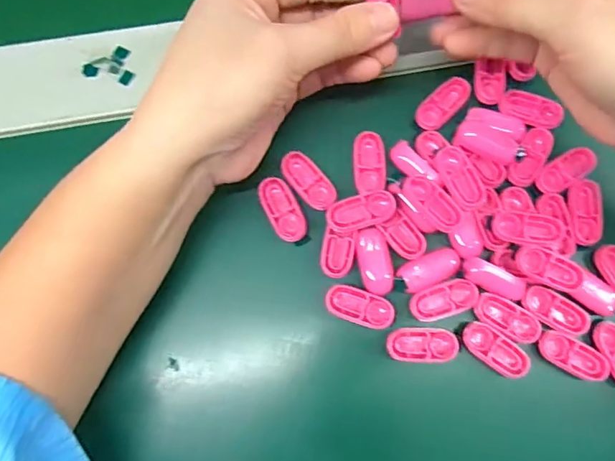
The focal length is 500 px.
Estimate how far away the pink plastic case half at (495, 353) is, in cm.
24.3
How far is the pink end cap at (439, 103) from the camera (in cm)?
26.7
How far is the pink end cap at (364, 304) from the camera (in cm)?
24.5
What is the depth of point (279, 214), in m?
0.25
